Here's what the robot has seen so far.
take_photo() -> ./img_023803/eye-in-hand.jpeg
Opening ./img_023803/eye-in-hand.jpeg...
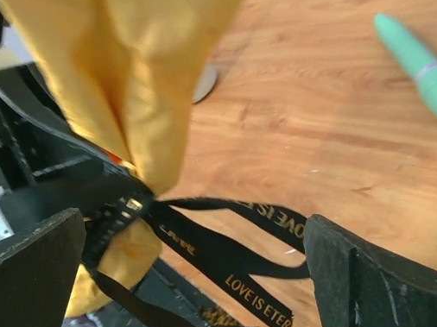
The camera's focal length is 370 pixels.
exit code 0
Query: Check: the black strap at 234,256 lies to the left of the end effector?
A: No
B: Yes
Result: A
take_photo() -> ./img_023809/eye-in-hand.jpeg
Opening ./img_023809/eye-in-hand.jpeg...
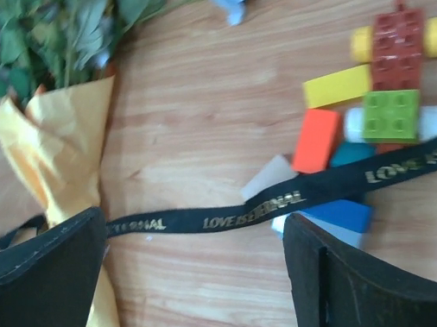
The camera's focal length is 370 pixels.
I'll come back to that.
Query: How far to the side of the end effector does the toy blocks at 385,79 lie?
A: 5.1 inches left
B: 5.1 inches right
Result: B
